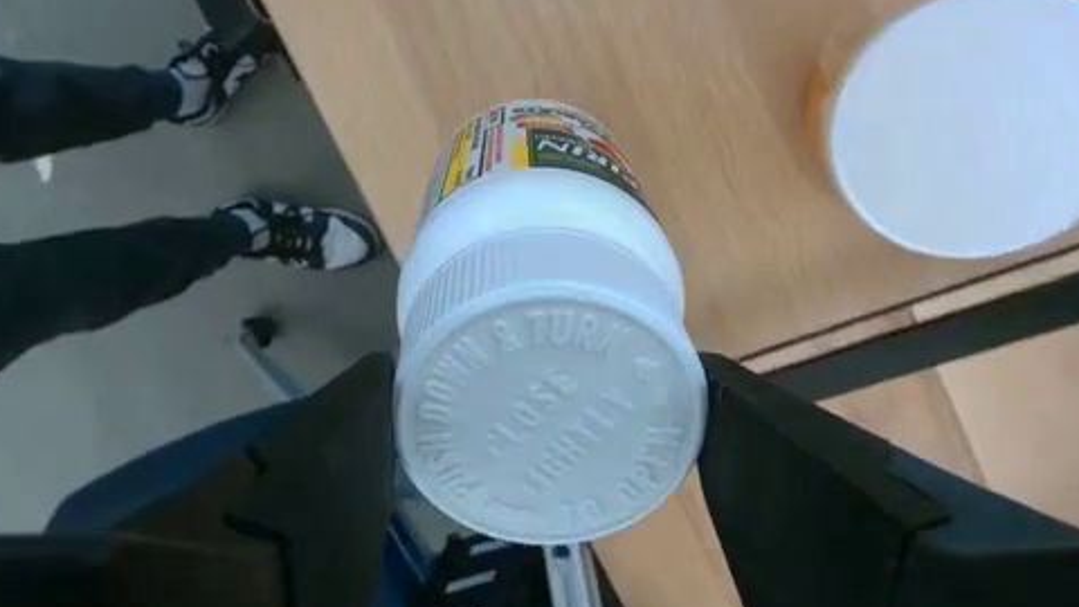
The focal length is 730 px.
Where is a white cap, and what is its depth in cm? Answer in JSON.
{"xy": [990, 102], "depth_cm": 11.5}
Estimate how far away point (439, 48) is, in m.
0.202
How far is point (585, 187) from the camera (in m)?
0.116
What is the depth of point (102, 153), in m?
1.316
